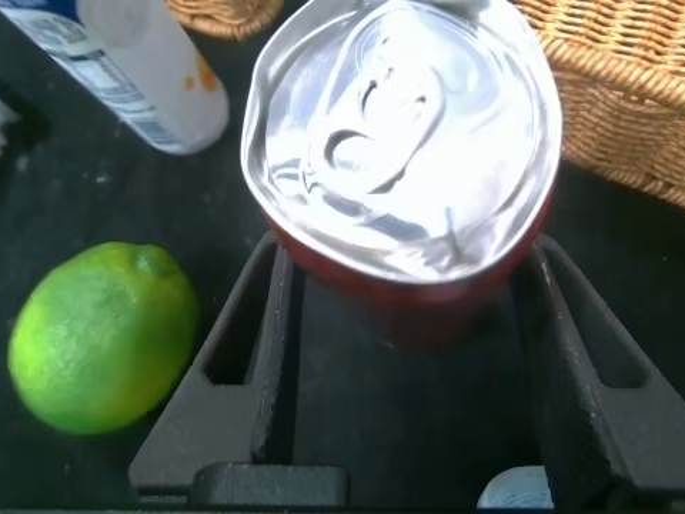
1. What distance separates the tilted red drink can located at (401, 157) from the camera in m? A rough figure will do.
About 0.09 m.
2. What distance separates the spot at pixel (545, 103) from the camera in m? A rough figure will do.
About 0.09 m.
3. What distance separates the spot at pixel (20, 202) from the camera in m? A rough figure will do.
About 0.27 m.
4. What distance separates the spot at pixel (173, 59) from the camera in m? A rough figure will do.
About 0.20 m.
5. What distance separates the spot at pixel (513, 152) from the camera in m? A rough figure will do.
About 0.09 m.
